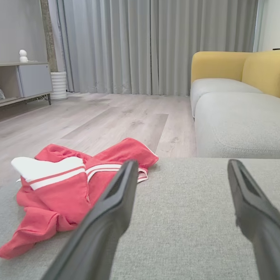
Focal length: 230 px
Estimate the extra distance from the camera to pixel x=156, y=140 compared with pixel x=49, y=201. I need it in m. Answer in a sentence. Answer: Measured from the camera, pixel x=156, y=140 sits behind pixel x=49, y=201 by 1.40 meters.
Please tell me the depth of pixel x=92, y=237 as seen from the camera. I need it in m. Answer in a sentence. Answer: Pixel x=92, y=237 appears at a camera distance of 0.07 meters.
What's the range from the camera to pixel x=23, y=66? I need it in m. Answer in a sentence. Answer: From the lens, pixel x=23, y=66 is about 2.51 meters away.
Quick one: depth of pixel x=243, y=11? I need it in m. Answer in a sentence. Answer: The distance between the camera and pixel x=243, y=11 comes out to 3.22 meters.
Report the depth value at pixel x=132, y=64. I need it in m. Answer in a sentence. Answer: Pixel x=132, y=64 lies at roughly 3.73 meters from the camera.
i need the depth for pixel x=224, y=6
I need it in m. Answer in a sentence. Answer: From where the picture was taken, pixel x=224, y=6 is about 3.25 meters away.
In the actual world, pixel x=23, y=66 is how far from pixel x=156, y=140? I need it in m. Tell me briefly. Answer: Straight-line distance, pixel x=23, y=66 to pixel x=156, y=140: 1.67 meters.
